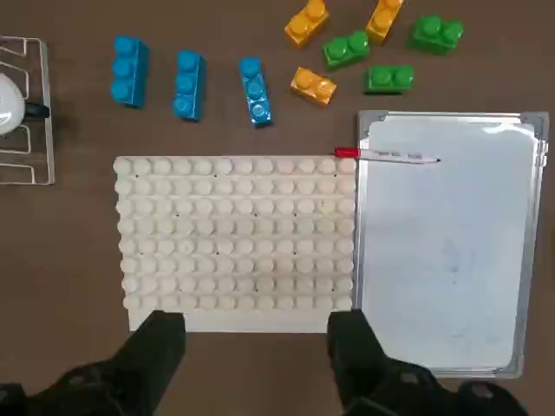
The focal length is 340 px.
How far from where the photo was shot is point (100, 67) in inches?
20.97

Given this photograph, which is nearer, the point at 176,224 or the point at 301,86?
the point at 301,86

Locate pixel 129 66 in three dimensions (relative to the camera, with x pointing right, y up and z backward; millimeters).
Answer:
(-219, 211, -483)

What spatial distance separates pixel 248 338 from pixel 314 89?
1.387ft

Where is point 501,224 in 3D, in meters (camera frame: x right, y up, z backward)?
(0.357, -0.020, -0.536)

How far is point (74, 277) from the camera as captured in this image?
575mm

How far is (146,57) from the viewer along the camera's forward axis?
1.703ft

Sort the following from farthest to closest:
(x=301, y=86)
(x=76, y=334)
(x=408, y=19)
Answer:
(x=76, y=334)
(x=408, y=19)
(x=301, y=86)

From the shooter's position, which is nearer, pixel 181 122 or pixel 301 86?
pixel 301 86

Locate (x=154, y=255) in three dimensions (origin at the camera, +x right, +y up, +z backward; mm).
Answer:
(-202, -70, -539)

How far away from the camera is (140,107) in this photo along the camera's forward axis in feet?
1.766

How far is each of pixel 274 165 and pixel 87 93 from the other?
0.328m

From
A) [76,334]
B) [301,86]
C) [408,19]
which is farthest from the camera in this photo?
[76,334]

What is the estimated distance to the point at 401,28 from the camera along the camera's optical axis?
0.518 m

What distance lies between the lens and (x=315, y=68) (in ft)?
1.733

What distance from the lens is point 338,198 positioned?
521mm

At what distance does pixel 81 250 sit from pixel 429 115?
0.610 m

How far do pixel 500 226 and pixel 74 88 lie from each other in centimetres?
72.5

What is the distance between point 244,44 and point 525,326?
0.662 meters

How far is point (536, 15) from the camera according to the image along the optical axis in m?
0.511

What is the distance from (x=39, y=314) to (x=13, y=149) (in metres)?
0.286

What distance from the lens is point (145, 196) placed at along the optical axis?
528mm
